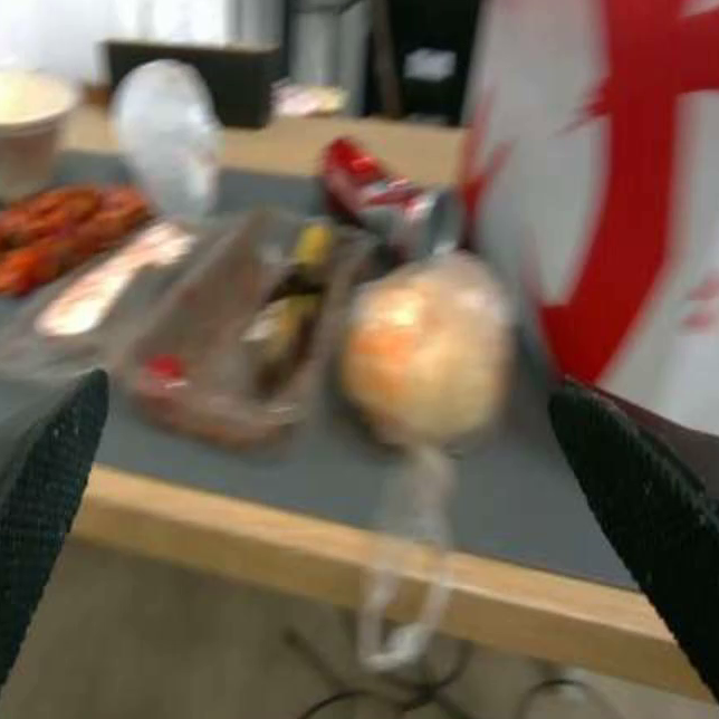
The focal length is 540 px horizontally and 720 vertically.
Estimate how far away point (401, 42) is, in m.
2.590
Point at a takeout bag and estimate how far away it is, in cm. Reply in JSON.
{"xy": [638, 176], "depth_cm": 23.1}
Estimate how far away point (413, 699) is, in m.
1.008
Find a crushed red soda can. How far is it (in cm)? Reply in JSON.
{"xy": [370, 197], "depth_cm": 42.9}
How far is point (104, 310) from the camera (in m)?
0.335
